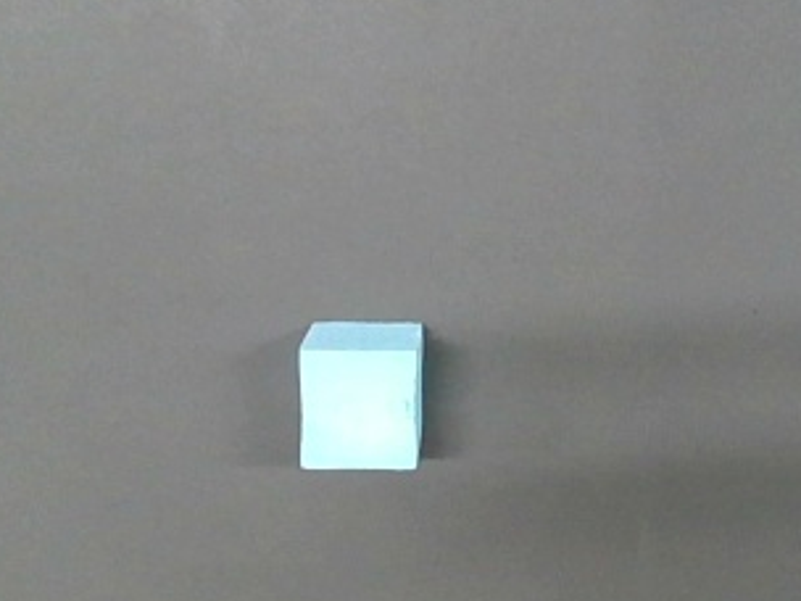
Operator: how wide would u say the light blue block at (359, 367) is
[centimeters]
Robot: Roughly 5.8 centimeters.
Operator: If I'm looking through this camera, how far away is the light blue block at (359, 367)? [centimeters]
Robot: It's about 49.5 centimeters away.
